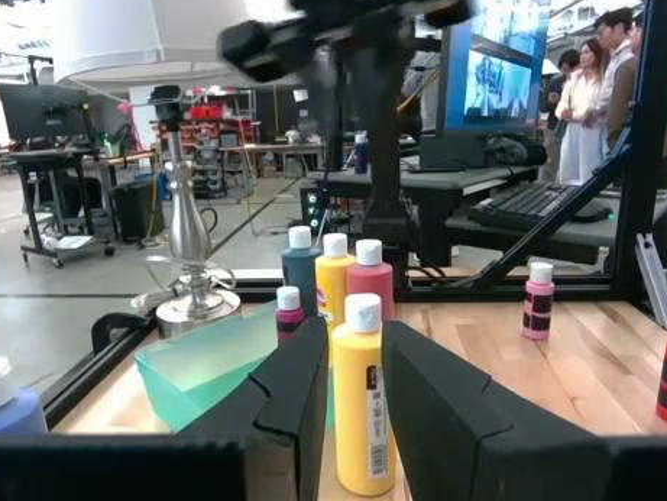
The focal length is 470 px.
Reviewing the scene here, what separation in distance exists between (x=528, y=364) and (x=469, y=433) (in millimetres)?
565

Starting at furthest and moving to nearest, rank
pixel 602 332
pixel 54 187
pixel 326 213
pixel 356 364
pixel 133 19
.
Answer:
pixel 54 187 > pixel 326 213 > pixel 602 332 > pixel 133 19 > pixel 356 364

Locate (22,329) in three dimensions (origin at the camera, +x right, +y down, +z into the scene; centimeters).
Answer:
(-169.3, 42.9, 244.7)

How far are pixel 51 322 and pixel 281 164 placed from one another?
332.2cm

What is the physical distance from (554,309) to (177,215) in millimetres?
578

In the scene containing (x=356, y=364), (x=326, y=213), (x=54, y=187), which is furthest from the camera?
(x=54, y=187)

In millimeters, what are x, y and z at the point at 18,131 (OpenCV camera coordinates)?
(-2335, -883, 3342)

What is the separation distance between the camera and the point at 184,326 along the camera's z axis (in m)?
0.651

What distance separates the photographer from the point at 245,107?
5.013 m

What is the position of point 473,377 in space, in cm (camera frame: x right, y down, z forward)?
(2.3, 2.0, 7.6)

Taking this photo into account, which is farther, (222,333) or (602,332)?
(602,332)

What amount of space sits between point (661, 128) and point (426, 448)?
0.756 m

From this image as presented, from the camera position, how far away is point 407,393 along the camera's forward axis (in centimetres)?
8.6

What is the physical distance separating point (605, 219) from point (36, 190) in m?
4.019

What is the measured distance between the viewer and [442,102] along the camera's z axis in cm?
105.1

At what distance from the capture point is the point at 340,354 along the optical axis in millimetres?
351

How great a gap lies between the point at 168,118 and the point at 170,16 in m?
0.145

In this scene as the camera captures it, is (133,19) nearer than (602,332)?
Yes

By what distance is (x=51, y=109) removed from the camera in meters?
3.373

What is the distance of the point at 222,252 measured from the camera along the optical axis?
348.5 centimetres

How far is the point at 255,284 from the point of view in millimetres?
828

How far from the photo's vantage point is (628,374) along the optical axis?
0.545m

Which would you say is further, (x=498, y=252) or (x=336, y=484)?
(x=498, y=252)
